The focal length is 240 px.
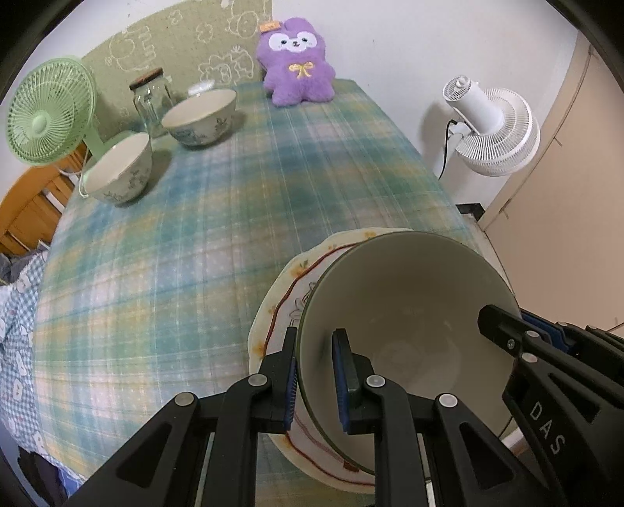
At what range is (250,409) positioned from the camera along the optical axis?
64 mm

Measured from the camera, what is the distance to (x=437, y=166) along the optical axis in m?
0.79

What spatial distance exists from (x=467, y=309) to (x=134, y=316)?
0.30 metres

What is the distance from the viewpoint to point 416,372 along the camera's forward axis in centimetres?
13.8

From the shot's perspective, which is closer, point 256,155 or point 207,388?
point 207,388

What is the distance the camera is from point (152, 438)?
0.04 meters

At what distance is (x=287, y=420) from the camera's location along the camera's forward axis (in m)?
0.07

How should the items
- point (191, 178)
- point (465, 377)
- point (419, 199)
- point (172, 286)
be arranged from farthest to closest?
point (191, 178), point (419, 199), point (172, 286), point (465, 377)

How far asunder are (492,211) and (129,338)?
1.47 m

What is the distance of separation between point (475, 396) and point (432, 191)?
0.817 feet

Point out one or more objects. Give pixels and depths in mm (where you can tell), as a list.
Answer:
- table [241,203]: 262 mm
- pale green bowl [405,311]: 144 mm
- white floor fan [491,124]: 385 mm
- green fan [46,113]
- purple plush toy [296,62]
- glass jar [149,98]

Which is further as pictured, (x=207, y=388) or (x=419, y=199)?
(x=419, y=199)

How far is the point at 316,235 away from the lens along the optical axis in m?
0.24

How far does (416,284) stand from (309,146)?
25.9 cm

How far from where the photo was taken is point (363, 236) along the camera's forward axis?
0.620ft

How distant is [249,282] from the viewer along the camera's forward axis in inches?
8.67

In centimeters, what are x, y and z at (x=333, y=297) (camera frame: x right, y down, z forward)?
(1.0, 1.3, 12.0)

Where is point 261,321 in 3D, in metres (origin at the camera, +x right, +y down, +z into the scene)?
(-0.037, 0.034, 0.162)
